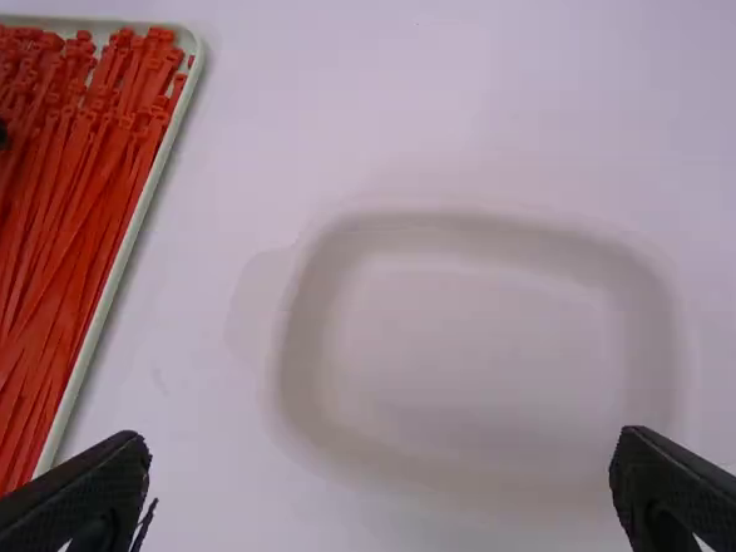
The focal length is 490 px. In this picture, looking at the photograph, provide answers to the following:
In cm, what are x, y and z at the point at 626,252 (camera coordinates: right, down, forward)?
(13.3, -1.2, 24.8)

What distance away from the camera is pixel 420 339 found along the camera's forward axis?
265mm

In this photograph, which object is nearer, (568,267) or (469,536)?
(469,536)

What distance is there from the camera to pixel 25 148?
13.55 inches

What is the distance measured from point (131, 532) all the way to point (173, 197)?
26.8cm

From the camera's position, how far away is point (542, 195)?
0.282 m

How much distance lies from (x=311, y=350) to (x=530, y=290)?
4.82 inches

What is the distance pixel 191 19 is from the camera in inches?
14.87

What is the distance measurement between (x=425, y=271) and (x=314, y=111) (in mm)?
138

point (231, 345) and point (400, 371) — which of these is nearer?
point (400, 371)

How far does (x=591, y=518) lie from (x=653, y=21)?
30.0 centimetres

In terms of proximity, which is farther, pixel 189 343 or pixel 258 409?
pixel 189 343

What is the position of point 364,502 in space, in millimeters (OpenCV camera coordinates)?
(-2, 113, 245)

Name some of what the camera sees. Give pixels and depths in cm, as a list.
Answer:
- white dish (479, 227): 25.4 cm

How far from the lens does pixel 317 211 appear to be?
0.303 meters

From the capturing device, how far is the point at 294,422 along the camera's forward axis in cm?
26.3

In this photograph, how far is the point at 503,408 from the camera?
246mm

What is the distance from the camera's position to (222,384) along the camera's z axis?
27.8cm
